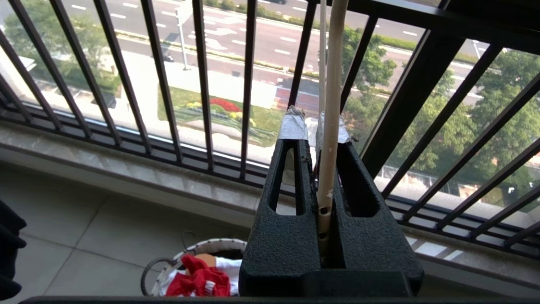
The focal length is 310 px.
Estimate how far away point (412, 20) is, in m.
0.576
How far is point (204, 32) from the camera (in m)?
0.745
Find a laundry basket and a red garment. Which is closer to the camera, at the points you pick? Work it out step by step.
Laundry basket: at (227, 247), depth ≈ 104.5 cm
Red garment: at (207, 283), depth ≈ 85.2 cm
Depths: 85.2 < 104.5
Answer: red garment
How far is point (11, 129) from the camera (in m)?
1.235
